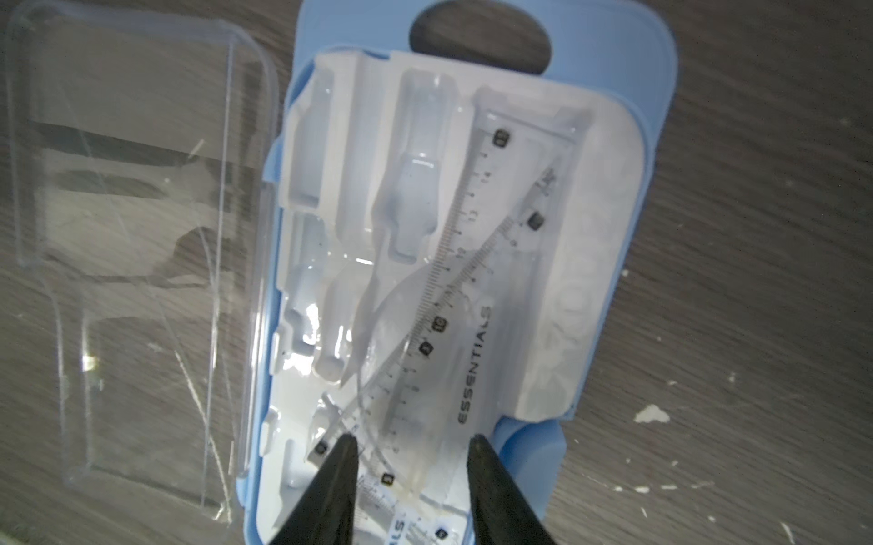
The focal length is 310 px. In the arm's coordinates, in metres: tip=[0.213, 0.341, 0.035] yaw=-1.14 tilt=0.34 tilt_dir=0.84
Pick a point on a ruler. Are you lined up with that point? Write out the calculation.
Ruler: at (472, 330)
Spot straight below the gripper: (424, 445)
Offset right in the picture ≈ 0.013 m
Offset up in the picture ≈ 0.036 m
Picture right, in the arm's axes = (cos(yaw), sin(yaw)) = (cos(-1.14), sin(-1.14)) = (0.418, -0.909)
Picture up, in the arm's axes = (-sin(yaw), cos(yaw)) = (0.909, 0.418)
Move = offset right * picture right + offset up * picture up = 0.013 * (0.418, -0.909) + 0.036 * (0.909, 0.418) = (0.038, 0.003) m
Goal = tip + move = (0.213, 0.341) + (0.038, 0.003) = (0.251, 0.344) m
Distance to move = sqrt(0.038^2 + 0.003^2) = 0.038 m
Lined up (within 0.02 m)? 0.038 >= 0.02, so no
